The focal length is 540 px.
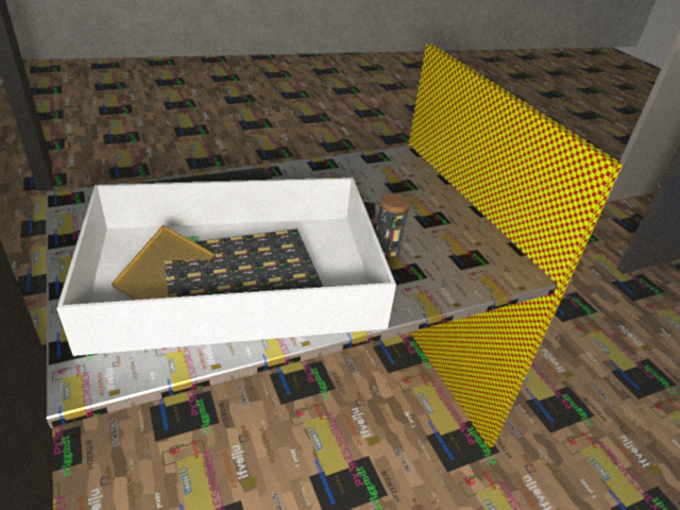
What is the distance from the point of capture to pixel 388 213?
1.213 metres

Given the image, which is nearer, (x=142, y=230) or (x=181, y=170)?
(x=142, y=230)

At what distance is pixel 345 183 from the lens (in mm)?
1331

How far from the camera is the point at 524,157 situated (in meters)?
1.283

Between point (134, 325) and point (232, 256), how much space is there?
26.1 centimetres

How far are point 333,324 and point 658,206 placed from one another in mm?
1756

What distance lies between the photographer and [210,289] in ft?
3.494

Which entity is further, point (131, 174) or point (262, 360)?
point (131, 174)

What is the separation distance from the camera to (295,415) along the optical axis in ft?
5.576

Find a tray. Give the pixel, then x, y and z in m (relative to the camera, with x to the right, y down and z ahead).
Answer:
(152,265), at (-0.389, 0.021, 1.114)

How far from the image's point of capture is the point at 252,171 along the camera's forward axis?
5.006ft

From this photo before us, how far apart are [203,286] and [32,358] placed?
0.786 m

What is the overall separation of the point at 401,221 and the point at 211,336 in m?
0.491

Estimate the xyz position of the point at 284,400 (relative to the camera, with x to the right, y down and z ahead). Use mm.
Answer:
(-181, 471, 1743)

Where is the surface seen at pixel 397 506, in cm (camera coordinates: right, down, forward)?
(16.2, 70.1, 149.7)

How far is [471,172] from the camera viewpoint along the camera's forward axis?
1.488m

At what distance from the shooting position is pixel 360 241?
1.262 meters

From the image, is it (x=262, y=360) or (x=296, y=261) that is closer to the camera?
(x=262, y=360)

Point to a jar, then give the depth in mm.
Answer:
(392, 223), 1223 mm
